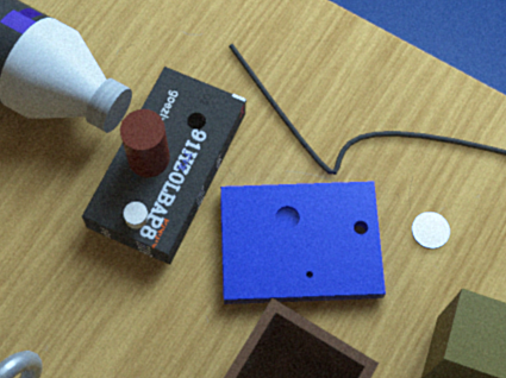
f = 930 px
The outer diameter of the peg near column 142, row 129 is 0.025 m.
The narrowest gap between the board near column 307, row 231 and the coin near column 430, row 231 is 0.021 m.
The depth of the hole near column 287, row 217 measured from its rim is 0.004 m.
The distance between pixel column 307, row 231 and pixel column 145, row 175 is 0.100 m.
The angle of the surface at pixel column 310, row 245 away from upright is 90 deg.
